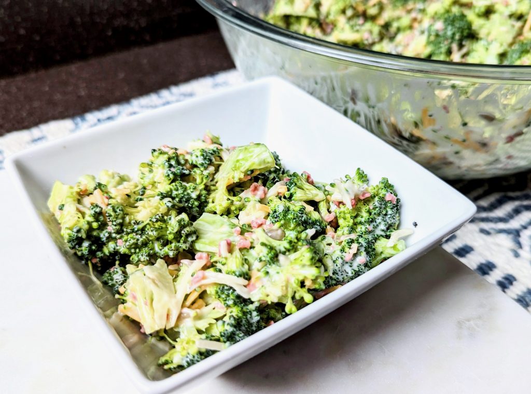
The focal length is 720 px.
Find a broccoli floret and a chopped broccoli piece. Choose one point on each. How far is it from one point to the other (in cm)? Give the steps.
Broccoli floret: pixel (157, 238), depth ≈ 24.7 cm
Chopped broccoli piece: pixel (290, 279), depth ≈ 22.4 cm
Difference across the image ≈ 4.6 cm
Depth difference = 24.7 - 22.4 = 2.3 cm
Distance = √(difference across the image² + depth difference²) = √(4.6² + 2.3²) = 5.1 cm
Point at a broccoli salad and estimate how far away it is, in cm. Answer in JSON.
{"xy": [223, 239], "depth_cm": 24.5}
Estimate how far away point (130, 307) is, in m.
0.23
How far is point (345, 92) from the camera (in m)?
0.31
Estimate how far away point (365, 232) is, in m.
0.25
